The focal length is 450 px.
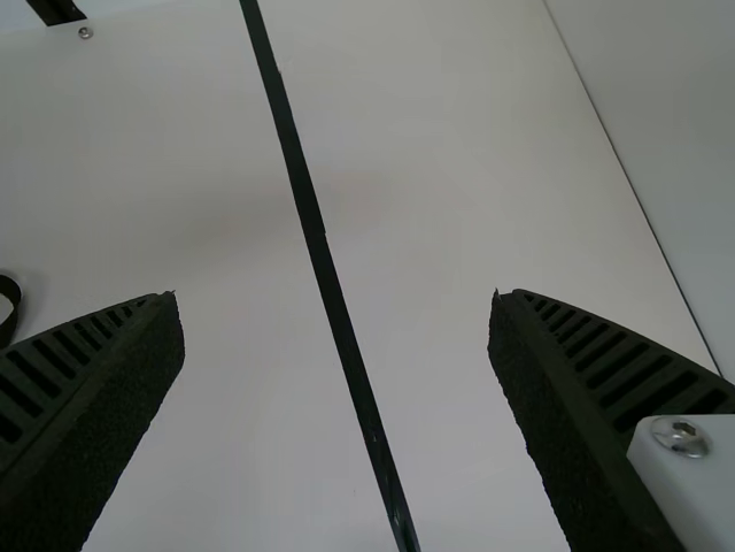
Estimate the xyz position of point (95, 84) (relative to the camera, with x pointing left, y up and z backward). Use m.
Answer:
(0.269, 0.188, -0.440)

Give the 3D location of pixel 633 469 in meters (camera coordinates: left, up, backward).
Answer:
(-0.036, -0.027, -0.061)

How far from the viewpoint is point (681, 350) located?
0.401 meters

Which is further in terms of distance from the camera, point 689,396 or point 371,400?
point 371,400

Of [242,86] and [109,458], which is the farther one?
[242,86]

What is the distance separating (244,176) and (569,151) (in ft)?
1.045

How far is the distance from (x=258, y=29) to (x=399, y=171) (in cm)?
21.4

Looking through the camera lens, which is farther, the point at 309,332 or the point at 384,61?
the point at 384,61

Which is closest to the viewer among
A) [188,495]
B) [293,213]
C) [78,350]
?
[78,350]

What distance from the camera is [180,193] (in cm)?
41.5

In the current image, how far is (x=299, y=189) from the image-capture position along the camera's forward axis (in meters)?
0.422

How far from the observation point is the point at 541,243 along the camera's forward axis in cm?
42.0

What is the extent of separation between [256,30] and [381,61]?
0.134m

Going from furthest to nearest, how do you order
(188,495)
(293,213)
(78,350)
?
1. (293,213)
2. (188,495)
3. (78,350)

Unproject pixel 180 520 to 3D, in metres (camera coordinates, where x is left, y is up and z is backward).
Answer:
(0.145, -0.190, -0.347)

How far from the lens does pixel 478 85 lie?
46.1 centimetres

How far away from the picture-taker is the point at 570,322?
0.315ft

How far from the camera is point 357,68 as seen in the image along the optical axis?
0.459 metres

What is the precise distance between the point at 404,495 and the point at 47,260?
366 millimetres

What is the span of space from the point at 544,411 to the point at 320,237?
34.2 centimetres

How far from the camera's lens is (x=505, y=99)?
458 mm

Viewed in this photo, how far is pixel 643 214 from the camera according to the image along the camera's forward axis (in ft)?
1.420

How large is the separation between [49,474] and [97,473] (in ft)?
0.043
